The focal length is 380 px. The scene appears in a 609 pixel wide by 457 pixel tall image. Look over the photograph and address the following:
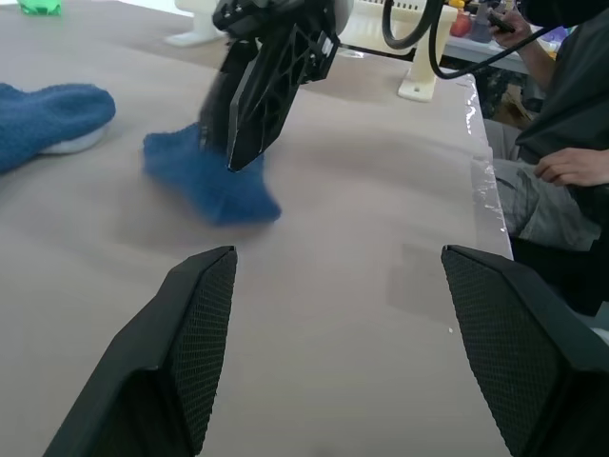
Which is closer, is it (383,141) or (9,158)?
(9,158)

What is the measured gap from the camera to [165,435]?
6.2 centimetres

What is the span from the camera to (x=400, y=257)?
22.0cm

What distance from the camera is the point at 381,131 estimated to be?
37.6cm

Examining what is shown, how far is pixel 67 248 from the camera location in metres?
0.198

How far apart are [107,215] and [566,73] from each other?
3.397ft

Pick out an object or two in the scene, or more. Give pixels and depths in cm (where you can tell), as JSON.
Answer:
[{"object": "person", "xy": [561, 143]}, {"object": "sock", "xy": [214, 186], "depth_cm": 19.9}]

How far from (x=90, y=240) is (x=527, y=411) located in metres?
0.211

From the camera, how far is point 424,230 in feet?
0.808

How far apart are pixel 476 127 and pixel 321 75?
10.94 inches

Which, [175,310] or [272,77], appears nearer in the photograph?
[175,310]

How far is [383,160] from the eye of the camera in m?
0.323

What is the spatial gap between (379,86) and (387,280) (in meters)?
0.375

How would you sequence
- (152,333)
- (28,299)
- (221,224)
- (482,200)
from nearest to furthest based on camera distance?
(152,333)
(28,299)
(221,224)
(482,200)

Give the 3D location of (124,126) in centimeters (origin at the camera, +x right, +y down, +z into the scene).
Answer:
(-15.6, -8.9, 32.0)

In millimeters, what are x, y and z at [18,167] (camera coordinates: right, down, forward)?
(-196, -43, 253)

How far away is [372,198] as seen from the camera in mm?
270

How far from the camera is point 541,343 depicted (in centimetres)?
6.2
